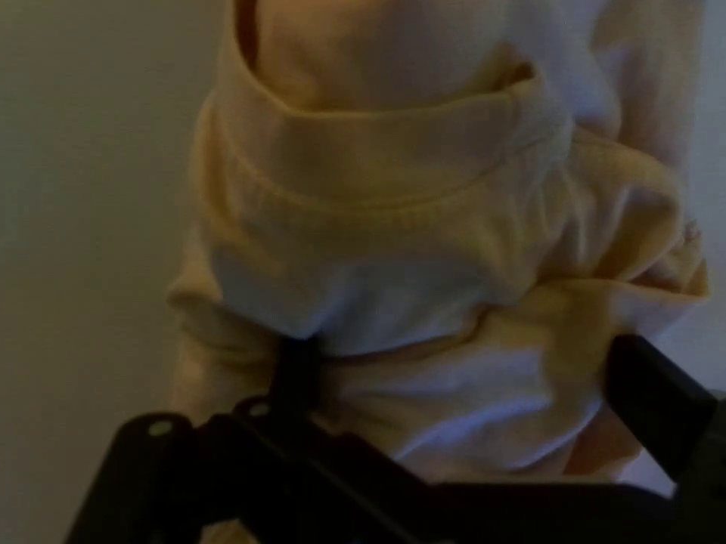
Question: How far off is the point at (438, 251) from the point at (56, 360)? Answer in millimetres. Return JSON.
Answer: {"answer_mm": 139}

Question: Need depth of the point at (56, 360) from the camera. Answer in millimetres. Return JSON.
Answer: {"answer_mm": 186}

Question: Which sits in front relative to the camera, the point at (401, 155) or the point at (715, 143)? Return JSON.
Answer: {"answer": "point at (401, 155)"}

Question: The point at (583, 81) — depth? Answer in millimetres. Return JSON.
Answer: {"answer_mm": 132}

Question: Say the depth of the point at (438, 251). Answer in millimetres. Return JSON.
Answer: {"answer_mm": 125}

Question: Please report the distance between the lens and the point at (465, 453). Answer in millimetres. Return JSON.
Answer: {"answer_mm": 155}

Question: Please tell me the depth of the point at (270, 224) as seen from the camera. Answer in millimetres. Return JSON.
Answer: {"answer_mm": 124}

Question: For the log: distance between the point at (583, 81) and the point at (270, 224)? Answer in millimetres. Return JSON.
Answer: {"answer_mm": 81}

